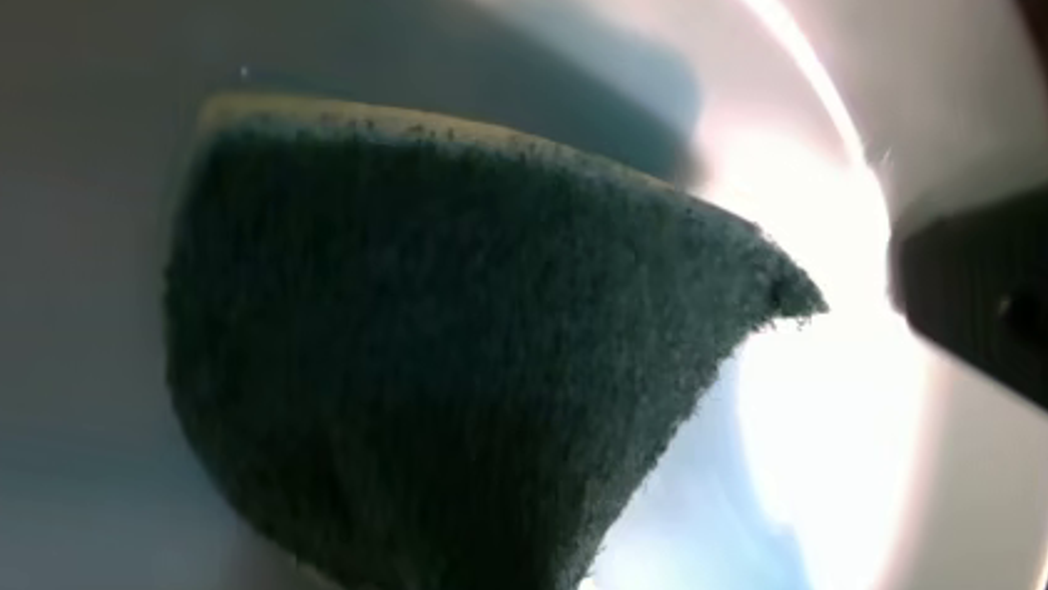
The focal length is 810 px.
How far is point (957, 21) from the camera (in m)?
0.089
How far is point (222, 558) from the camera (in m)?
0.094
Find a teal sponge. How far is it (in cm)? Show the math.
Position in the image: (426, 374)
Edges: (199, 152), (644, 480)
Size in pixels = sqrt((644 - 199)^2 + (480 - 152)^2) = 553 px
Actual size: about 5.5 cm
Depth = focal length * actual size / size in pixels = 810 * 5.5 / 553 = 8.1 cm
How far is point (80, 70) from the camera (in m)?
0.074
